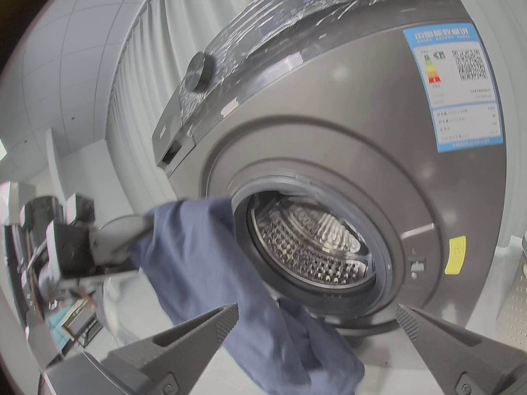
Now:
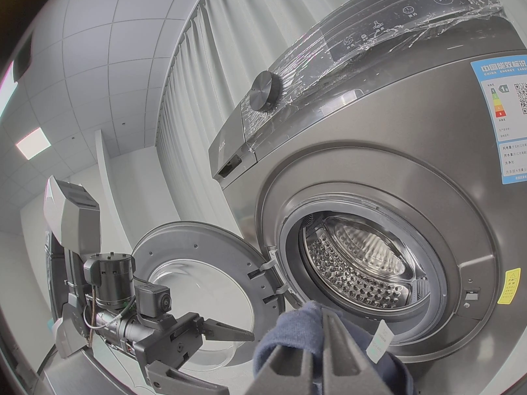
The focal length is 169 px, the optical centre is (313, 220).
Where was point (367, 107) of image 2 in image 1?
[296, 81]
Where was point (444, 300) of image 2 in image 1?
[390, 271]
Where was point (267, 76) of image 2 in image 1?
[201, 57]
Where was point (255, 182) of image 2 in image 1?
[196, 168]
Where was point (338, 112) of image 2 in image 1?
[268, 87]
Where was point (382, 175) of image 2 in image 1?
[314, 149]
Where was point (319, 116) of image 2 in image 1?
[250, 92]
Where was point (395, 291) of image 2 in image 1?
[353, 267]
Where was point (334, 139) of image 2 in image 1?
[265, 116]
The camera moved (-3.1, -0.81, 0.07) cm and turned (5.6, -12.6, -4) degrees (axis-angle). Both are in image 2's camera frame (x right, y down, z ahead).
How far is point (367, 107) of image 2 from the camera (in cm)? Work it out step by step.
Match in image 1: (296, 81)
Lens distortion: too large to triangulate
Estimated depth ≈ 14.6 cm
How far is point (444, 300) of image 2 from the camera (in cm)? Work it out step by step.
Match in image 1: (390, 271)
Lens distortion: too large to triangulate
Estimated depth ≈ 17.6 cm
